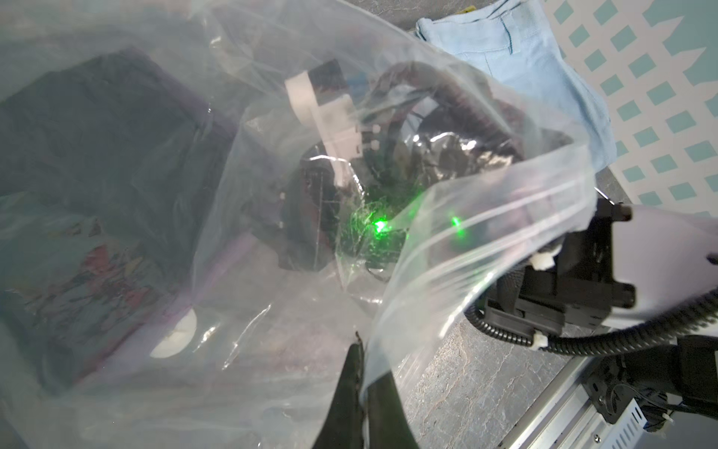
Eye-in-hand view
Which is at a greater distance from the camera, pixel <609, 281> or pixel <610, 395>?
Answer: pixel <610, 395>
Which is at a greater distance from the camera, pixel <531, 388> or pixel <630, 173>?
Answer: pixel <630, 173>
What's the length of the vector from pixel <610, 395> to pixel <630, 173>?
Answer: roughly 17.6 in
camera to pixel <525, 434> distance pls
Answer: roughly 13.4 in
